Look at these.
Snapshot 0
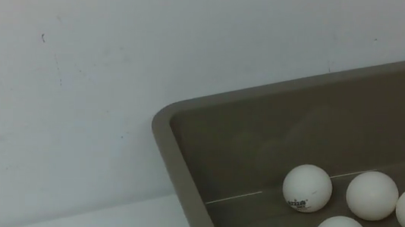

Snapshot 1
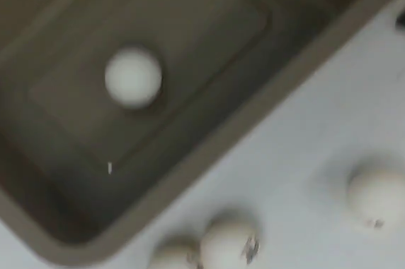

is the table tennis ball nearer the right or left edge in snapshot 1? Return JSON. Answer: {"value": "left"}
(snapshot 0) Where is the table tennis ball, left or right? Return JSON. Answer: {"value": "right"}
